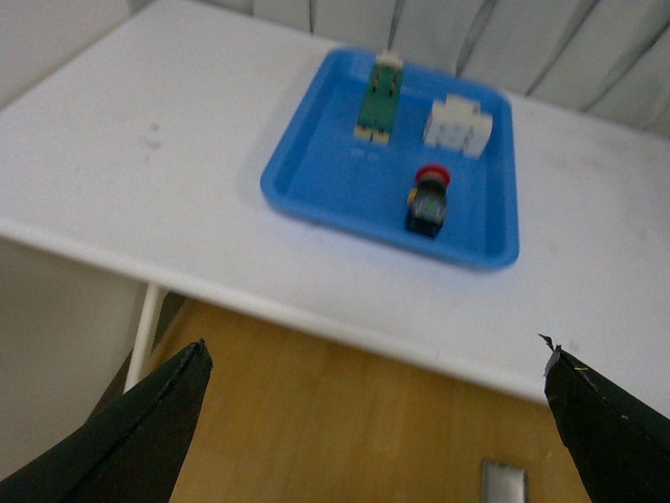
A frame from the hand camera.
Q1. is the green terminal block at (x=375, y=121) left of the gripper? Format: JSON
A1. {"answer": false}

Q2. Looking through the camera, how would the blue tray at (x=340, y=180) have to move, left/right, up/down and forward/back, to end up at the green terminal block at (x=375, y=121)? [mm] Use signs: + is right and down and forward. Format: JSON
A2. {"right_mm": 41, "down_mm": -76, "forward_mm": 28}

